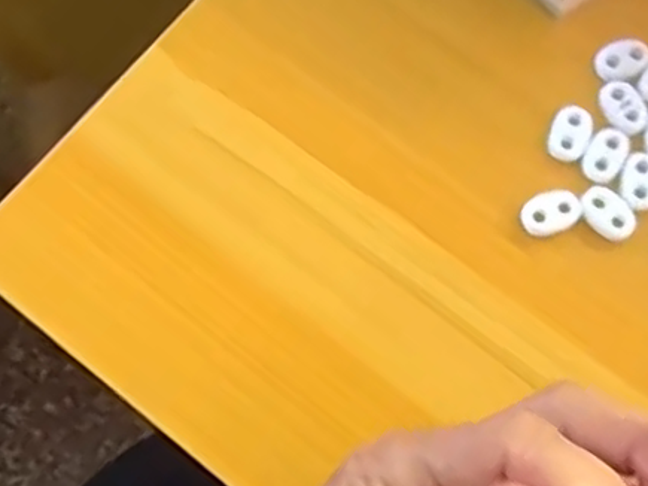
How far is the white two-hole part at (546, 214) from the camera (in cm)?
32.5
